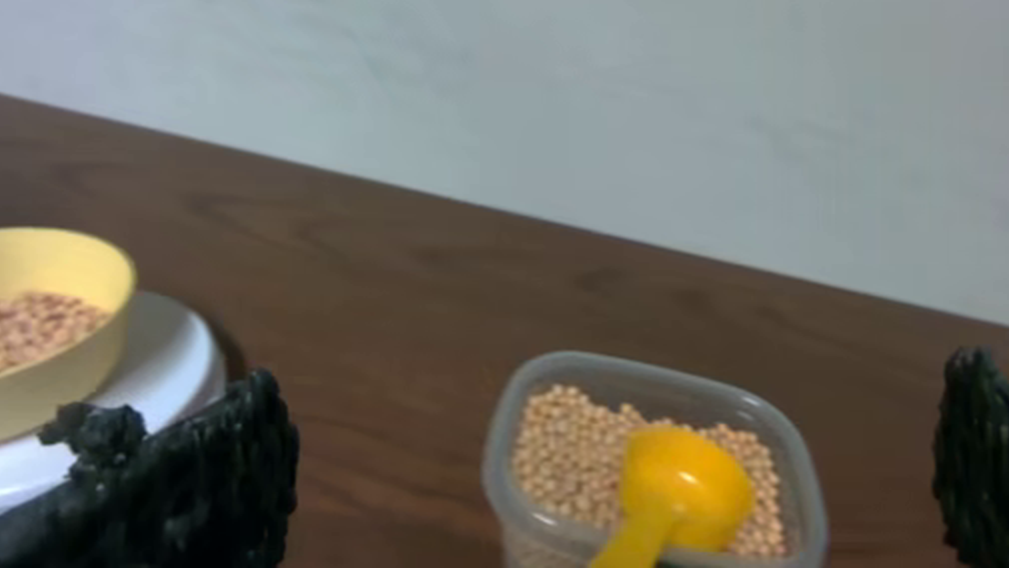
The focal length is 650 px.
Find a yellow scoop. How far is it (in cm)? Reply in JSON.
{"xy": [684, 481], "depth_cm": 30.8}
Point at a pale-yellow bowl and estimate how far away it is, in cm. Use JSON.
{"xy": [22, 259], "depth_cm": 33.2}
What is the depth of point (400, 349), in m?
0.440
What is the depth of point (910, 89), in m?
0.584
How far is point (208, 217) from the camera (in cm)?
53.2
